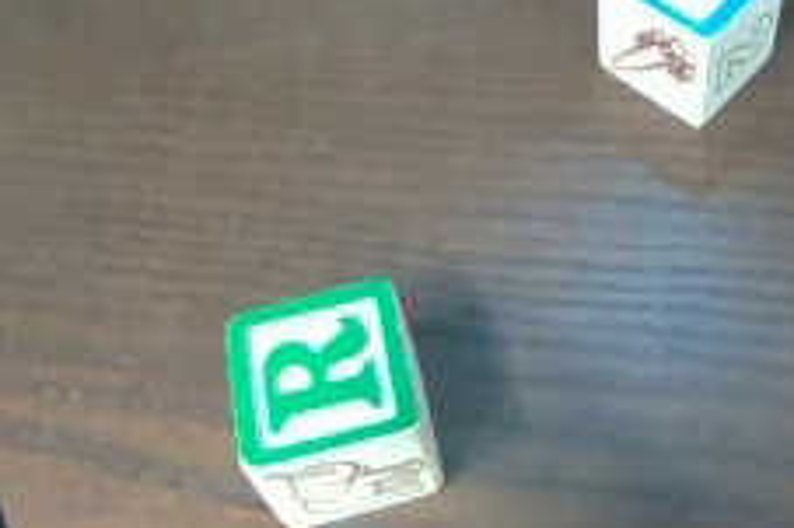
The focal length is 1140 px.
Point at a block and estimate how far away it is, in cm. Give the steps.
Pixel: (330, 400)
Opposite edges: (299, 297), (353, 511)
Size in pixels = sqrt((353 - 299)^2 + (511 - 297)^2) = 221 px
Physical size: about 3.9 cm
Distance from the camera = focal length * physical size / size in pixels = 1140 * 3.9 / 221 = 20.1 cm
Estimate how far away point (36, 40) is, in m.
0.279
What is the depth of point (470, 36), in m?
0.272
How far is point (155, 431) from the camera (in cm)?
21.8
